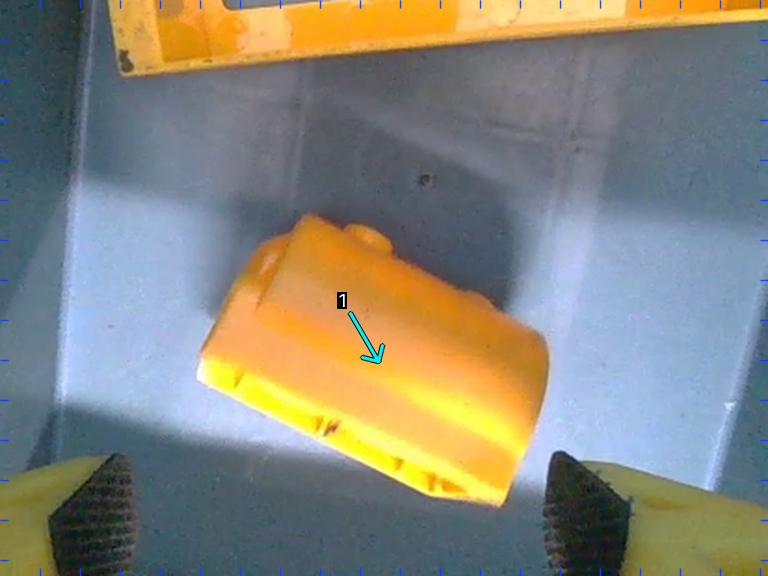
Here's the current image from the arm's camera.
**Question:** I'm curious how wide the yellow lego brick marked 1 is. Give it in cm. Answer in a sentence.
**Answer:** The yellow lego brick marked 1 has a width of 3.0cm.

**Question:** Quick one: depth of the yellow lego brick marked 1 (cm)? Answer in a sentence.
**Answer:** The depth at the yellow lego brick marked 1 is 10.6cm.

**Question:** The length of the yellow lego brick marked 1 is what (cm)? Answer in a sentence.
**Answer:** At full length, the yellow lego brick marked 1 measures close to 5.1cm.

